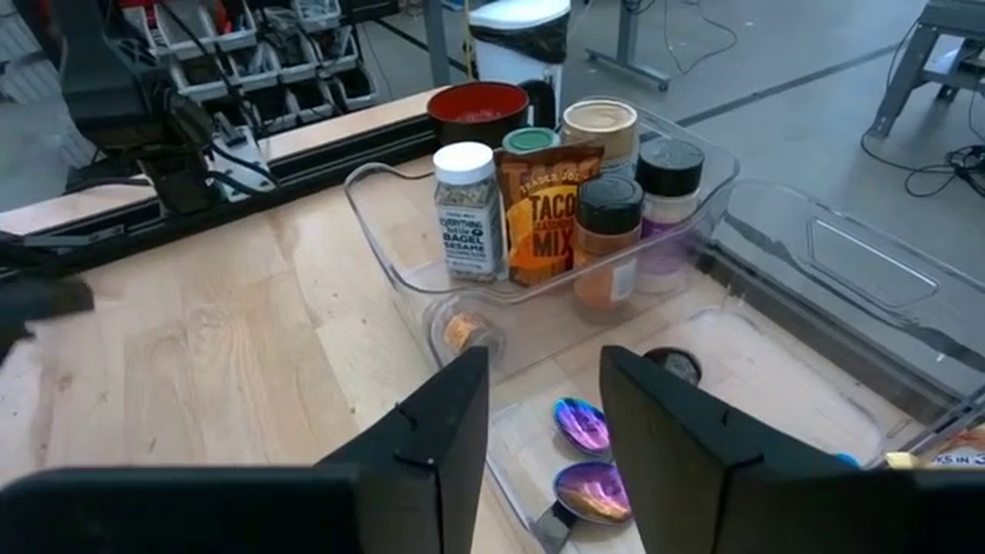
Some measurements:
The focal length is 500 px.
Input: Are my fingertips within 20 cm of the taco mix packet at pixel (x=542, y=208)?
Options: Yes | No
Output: No
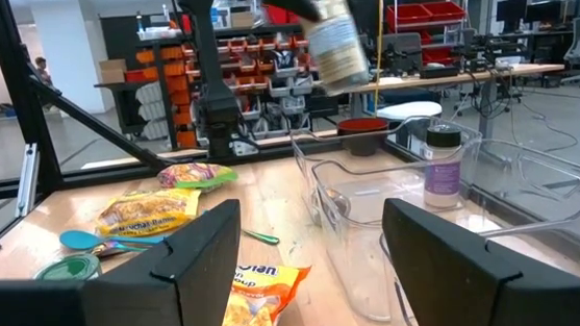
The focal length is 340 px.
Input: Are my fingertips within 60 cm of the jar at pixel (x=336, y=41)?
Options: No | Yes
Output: Yes
